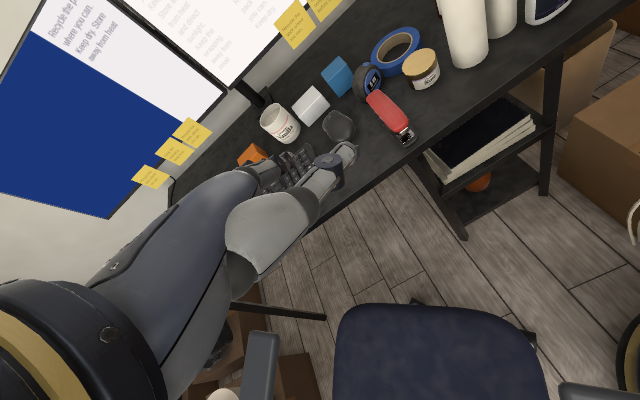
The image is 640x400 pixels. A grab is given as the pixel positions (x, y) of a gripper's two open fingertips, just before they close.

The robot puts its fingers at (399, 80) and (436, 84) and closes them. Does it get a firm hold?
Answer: Yes

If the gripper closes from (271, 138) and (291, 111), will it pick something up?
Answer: Yes

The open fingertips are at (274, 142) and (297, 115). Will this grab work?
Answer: No

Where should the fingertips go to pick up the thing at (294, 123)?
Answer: [[270, 137], [291, 111]]

